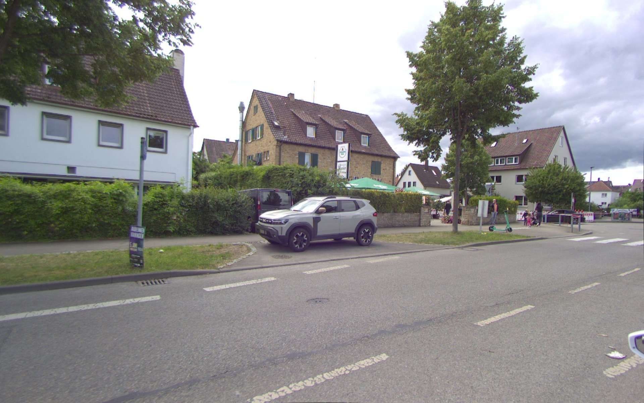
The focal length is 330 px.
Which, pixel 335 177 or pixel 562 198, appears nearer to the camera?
pixel 335 177

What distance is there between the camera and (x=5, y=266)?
21.1ft

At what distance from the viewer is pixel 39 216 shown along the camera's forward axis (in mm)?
9997

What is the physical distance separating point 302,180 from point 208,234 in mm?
5330

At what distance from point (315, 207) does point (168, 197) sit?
19.6 ft

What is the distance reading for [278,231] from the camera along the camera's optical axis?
9700 mm

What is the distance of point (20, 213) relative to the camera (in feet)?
32.2

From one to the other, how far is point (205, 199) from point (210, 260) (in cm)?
554

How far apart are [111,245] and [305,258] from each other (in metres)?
5.57

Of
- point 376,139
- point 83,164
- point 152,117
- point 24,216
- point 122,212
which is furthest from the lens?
point 376,139

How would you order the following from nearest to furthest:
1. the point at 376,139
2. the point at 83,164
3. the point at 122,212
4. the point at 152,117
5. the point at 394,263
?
the point at 394,263 → the point at 122,212 → the point at 83,164 → the point at 152,117 → the point at 376,139

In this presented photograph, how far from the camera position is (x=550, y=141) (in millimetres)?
47202

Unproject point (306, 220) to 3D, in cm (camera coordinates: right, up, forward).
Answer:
(-55, -49, 1007)

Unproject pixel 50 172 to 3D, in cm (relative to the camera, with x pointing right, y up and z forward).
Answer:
(-1479, 164, 1781)

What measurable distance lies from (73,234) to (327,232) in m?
8.19

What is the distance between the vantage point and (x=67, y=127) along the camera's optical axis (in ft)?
59.9

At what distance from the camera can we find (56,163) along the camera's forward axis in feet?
59.0

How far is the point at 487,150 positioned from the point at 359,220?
49.4 meters

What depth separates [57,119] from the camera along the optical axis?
60.0 ft

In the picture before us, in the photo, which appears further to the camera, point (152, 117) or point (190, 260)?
point (152, 117)

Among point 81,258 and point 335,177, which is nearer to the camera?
point 81,258

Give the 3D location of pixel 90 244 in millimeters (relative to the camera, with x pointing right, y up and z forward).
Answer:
(-6677, -1103, 9424)

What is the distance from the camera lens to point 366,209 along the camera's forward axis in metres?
11.6
